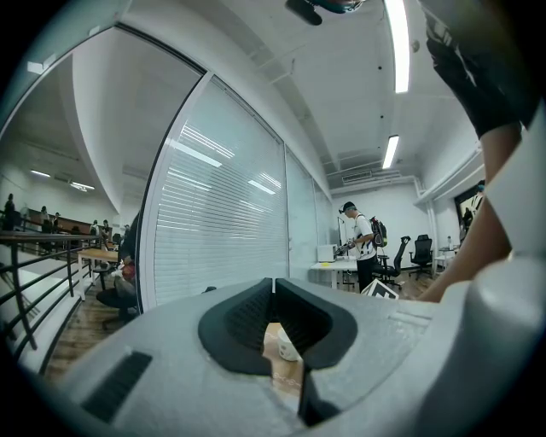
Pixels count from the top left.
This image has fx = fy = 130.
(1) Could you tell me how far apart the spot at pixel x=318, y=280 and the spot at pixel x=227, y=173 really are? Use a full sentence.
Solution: The estimated distance from the spot at pixel x=227, y=173 to the spot at pixel x=318, y=280 is 2.02 m.
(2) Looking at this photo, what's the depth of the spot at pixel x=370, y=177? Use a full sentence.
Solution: The camera sees the spot at pixel x=370, y=177 at a depth of 3.05 m.
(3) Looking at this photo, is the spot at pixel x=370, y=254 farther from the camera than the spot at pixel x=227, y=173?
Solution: Yes.
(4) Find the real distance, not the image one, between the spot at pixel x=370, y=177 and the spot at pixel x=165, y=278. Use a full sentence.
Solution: The Euclidean distance from the spot at pixel x=370, y=177 to the spot at pixel x=165, y=278 measures 4.36 m.
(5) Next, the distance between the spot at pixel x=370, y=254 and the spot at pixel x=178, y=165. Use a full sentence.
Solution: The spot at pixel x=178, y=165 lies at a distance from the spot at pixel x=370, y=254 of about 2.29 m.
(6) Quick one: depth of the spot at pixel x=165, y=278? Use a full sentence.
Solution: The estimated depth of the spot at pixel x=165, y=278 from the camera is 0.40 m.
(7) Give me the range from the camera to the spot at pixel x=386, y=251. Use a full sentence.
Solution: In this image, the depth of the spot at pixel x=386, y=251 is roughly 2.91 m.
